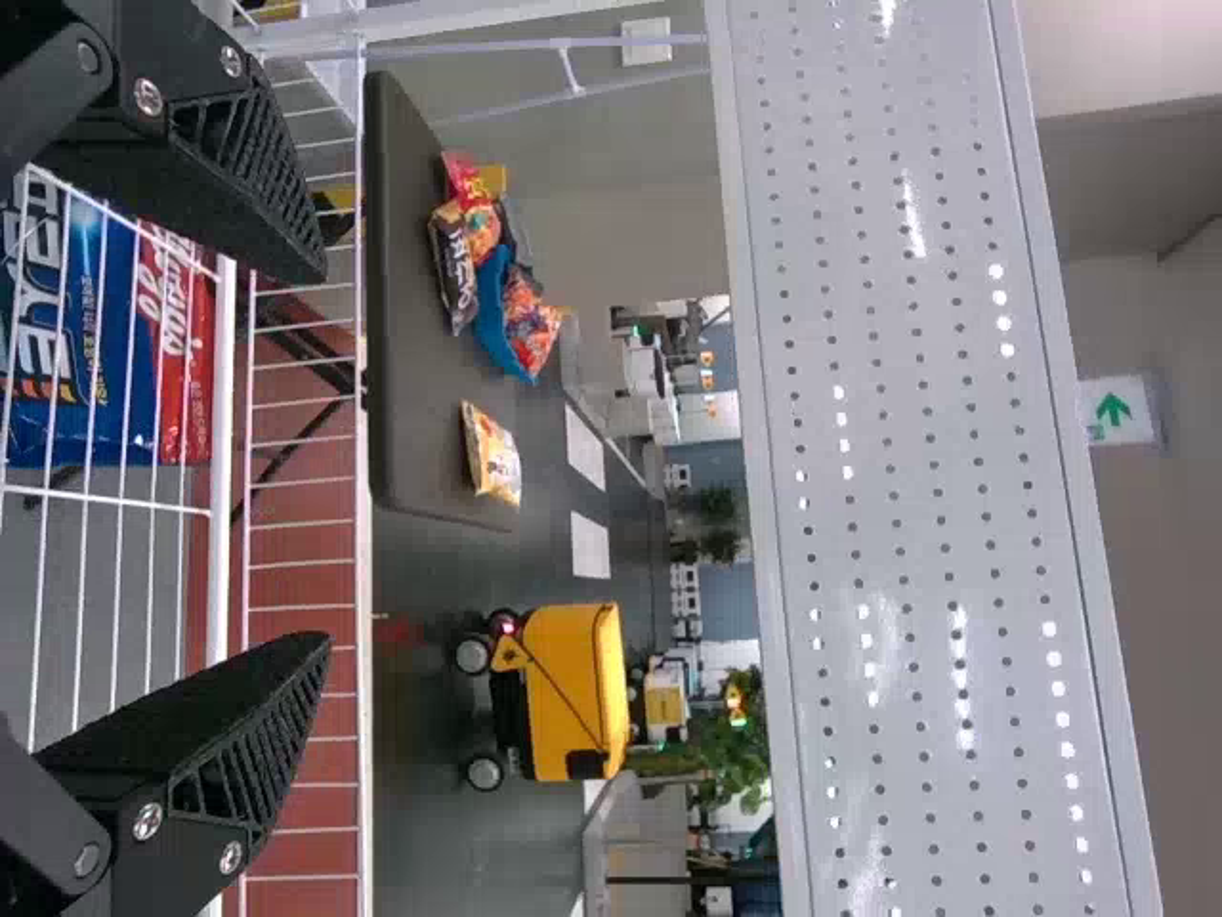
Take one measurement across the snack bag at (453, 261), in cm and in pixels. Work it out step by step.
Real size ≈ 23.1 cm
Opposite edges: (442, 205), (467, 323)
Apparent size = √((467 − 442)² + (323 − 205)²) = 121 px
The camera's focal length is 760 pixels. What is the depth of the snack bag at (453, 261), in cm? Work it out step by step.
Depth = focal length × real size / apparent size = 760 × 23.1 / 121 = 145.1 cm
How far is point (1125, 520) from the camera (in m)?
2.170
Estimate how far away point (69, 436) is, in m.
0.441
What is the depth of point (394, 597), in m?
2.845
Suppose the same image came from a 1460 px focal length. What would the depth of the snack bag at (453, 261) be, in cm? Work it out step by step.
Depth = focal length × real size / apparent size = 1460 × 23.1 / 121 = 278.7 cm
